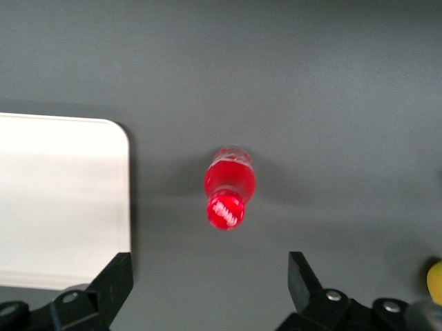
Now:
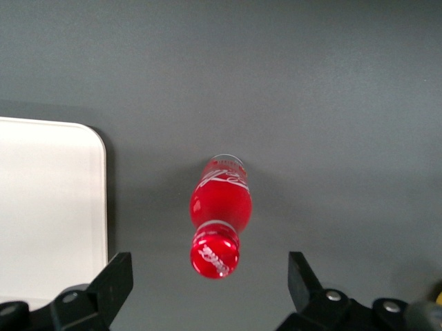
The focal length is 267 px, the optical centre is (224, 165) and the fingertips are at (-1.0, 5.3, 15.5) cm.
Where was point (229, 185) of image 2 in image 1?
[236, 163]
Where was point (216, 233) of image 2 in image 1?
[226, 194]
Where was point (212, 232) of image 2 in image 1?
[223, 193]
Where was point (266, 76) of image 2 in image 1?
[267, 75]
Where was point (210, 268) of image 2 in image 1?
[221, 221]
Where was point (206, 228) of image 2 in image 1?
[218, 191]
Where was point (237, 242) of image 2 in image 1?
[243, 204]
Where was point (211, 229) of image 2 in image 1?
[222, 192]
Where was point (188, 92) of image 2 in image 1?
[199, 90]
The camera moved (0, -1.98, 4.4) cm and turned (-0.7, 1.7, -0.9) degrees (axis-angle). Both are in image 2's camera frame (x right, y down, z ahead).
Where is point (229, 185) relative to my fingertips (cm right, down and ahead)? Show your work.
Same point in image 1: (236, 163)
Lens distortion: small
Without the rotation = (236, 163) rotated by (0.7, -1.7, 0.9) degrees = (228, 160)
Parallax in y = 160 - 185 = -25 px
Pixels from centre = 160 - 165 = -5 px
Depth = (focal length * move down - pixels from centre * move ahead) / parallax = (267 * (-1.98) - (-5) * 4.4) / (-25) = (-528.66 - (-22)) / (-25) = -506.66 / (-25) = 20.3 cm
Right of the camera = (x - centre x) * depth / focal length = (229 - 224) * 20.3 / 267 = 0.4 cm
Down from the camera = (y - centre y) * depth / focal length = (185 - 165) * 20.3 / 267 = 1.5 cm
From the fingertips = (right, down, depth) - fingertips = (0.4, 1.5, 20.3) - (-1.0, 5.3, 15.5) = (1.4, -3.8, 4.8) cm
Between the fingers? no
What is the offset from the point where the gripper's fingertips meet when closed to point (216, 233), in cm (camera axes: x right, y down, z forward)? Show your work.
Same point in image 1: (226, 194)
Lens distortion: small
Without the rotation = (226, 194) rotated by (0.7, -1.7, 0.9) degrees = (218, 191)
Parallax in y = 191 - 233 = -42 px
Pixels from centre = 191 - 165 = 26 px
Depth = (focal length * move down - pixels from centre * move ahead) / parallax = (267 * (-1.98) - 26 * 4.4) / (-42) = (-528.66 - 114.4) / (-42) = -643.06 / (-42) = 15.3 cm
Right of the camera = (x - centre x) * depth / focal length = (216 - 224) * 15.3 / 267 = -0.5 cm
Down from the camera = (y - centre y) * depth / focal length = (233 - 165) * 15.3 / 267 = 3.9 cm
From the fingertips = (right, down, depth) - fingertips = (-0.5, 3.9, 15.3) - (-1.0, 5.3, 15.5) = (0.5, -1.4, -0.2) cm
Between the fingers? maybe
